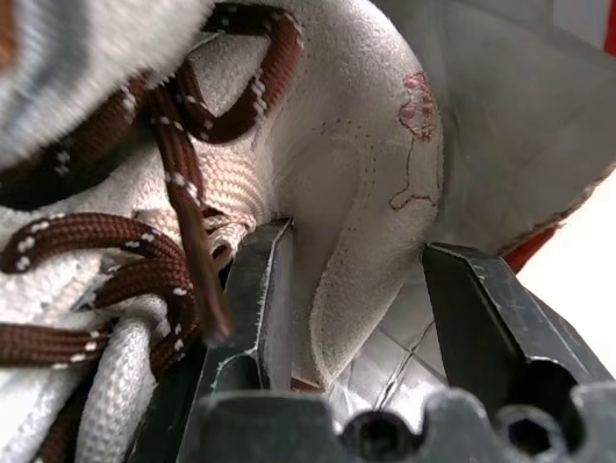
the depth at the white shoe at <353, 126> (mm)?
Around 94 millimetres.
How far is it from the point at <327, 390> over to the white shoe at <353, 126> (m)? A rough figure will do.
Best guess: 0.07 metres.
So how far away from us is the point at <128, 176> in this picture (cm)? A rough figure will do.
It's roughly 7 centimetres from the lens.
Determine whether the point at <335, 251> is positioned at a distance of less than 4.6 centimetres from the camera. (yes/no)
no
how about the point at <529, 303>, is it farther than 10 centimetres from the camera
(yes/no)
no
